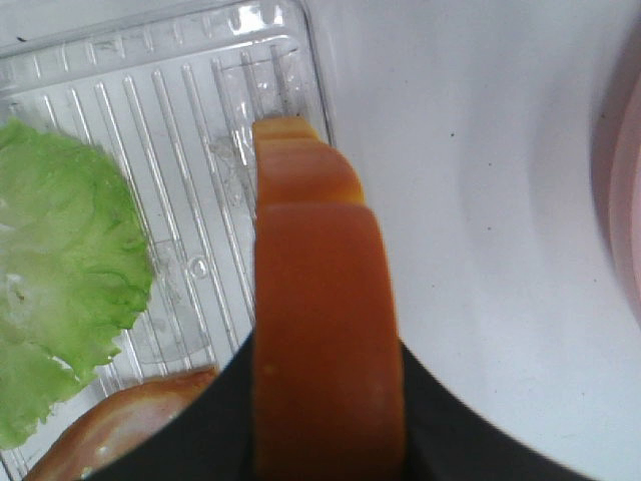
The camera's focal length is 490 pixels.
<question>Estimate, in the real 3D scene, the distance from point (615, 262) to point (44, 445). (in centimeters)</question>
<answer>25.6</answer>
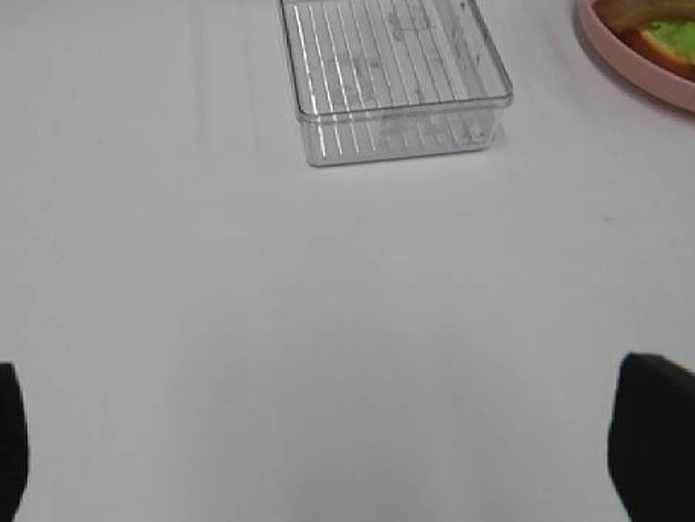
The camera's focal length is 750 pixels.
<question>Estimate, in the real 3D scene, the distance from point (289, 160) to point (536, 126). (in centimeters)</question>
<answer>16.9</answer>
